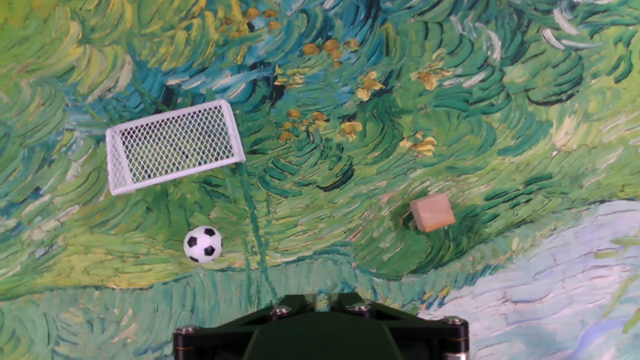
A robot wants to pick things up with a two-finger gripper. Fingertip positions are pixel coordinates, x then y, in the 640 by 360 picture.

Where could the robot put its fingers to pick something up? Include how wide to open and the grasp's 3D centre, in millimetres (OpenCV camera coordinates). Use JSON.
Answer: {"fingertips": [[182, 161], [189, 189]], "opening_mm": 27, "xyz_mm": [-132, -11, 432]}

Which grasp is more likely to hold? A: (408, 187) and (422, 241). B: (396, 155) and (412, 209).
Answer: A

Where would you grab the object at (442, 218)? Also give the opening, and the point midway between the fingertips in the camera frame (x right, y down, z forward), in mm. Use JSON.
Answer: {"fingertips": [[402, 219], [453, 202]], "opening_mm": 54, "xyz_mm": [106, 25, 458]}

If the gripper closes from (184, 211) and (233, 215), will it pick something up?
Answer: No

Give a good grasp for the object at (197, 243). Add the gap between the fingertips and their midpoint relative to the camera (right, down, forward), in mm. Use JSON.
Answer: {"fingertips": [[190, 218], [222, 266]], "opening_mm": 56, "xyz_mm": [-115, 55, 443]}

